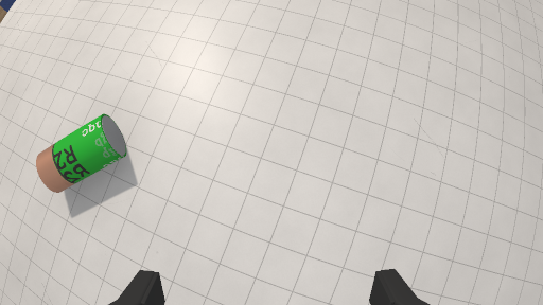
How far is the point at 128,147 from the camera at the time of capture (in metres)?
0.21

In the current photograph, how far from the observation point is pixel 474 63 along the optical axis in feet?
0.69

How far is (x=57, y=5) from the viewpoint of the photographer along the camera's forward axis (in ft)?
0.84

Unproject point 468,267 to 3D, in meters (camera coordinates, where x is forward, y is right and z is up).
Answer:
(0.170, 0.132, -0.077)

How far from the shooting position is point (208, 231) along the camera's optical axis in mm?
188

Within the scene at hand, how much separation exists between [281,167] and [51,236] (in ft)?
0.60

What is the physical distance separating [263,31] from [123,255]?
0.19 metres

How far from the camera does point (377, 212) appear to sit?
185 mm

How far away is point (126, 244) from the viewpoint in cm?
18.7

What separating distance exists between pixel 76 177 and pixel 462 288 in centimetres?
26.9

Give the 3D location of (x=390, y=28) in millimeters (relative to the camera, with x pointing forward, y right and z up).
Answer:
(220, 95, 97)

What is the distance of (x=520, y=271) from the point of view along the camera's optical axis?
16.5cm

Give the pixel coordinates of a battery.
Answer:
(81, 154)

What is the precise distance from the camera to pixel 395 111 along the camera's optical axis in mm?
202

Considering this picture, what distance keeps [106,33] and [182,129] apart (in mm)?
129
